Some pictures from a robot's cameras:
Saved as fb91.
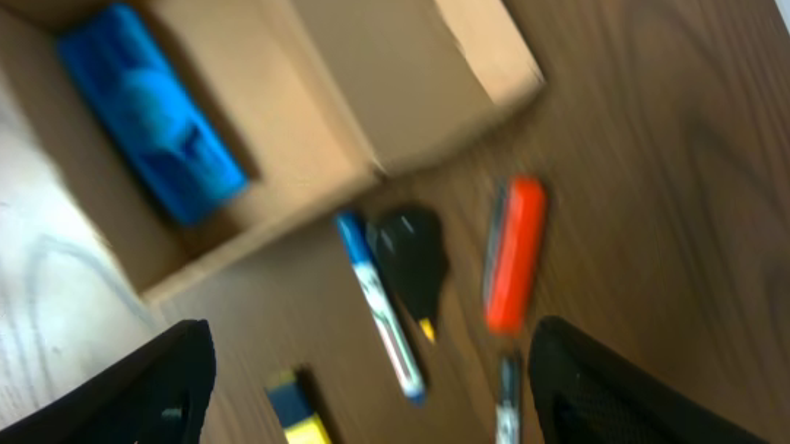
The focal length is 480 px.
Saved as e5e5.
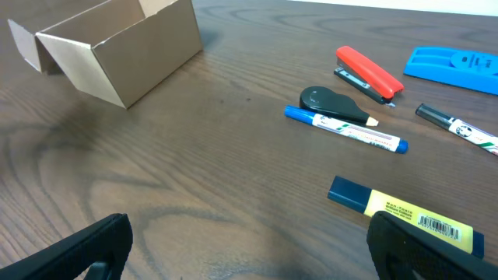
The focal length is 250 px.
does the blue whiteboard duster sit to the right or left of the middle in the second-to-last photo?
Left
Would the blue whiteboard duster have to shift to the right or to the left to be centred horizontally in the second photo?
Left
